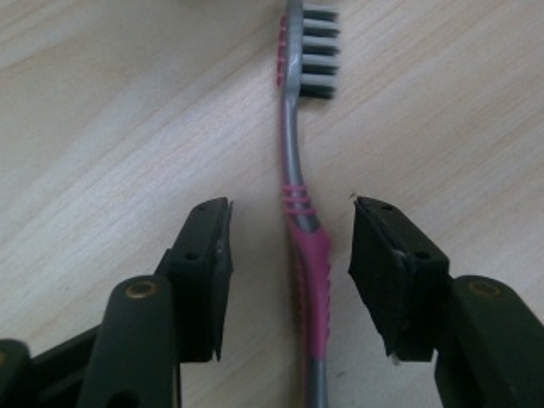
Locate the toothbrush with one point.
<306, 247>
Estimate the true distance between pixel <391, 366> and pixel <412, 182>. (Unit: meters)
0.061 m.
